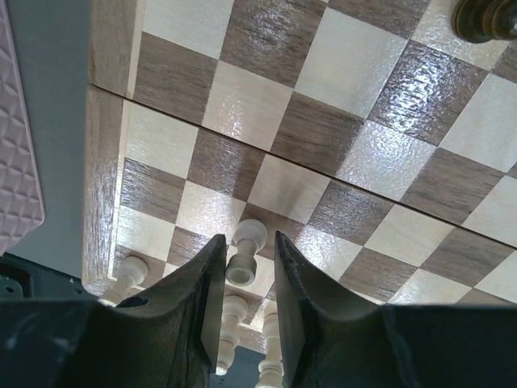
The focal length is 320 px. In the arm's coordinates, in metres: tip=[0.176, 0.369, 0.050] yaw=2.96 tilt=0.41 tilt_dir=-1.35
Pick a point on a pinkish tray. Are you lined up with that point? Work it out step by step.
Pinkish tray: pixel (22, 213)
Spot straight below the gripper: (250, 239)
Offset right in the image: about -0.143 m
Offset up in the image: about -0.013 m (as if seen from straight overhead; perspective puts the point's pixel above the landing spot)
Image right, in the arm's axes = (cos(yaw), sin(yaw)) = (cos(2.96), sin(2.96)) = (-0.984, 0.181)
Image up, in the arm's axes = (-sin(yaw), cos(yaw)) = (-0.181, -0.984)
Move = offset right * image right + offset up * image up = -0.143 * (-0.984, 0.181) + (-0.013) * (-0.181, -0.984) = (0.143, -0.013) m
Goal = tip + move = (0.176, 0.369) + (0.143, -0.013) = (0.319, 0.356) m
Length of the move = sqrt(0.143^2 + (-0.013)^2) = 0.144 m
Lined up (within 0.02 m)? 0.144 >= 0.02, so no
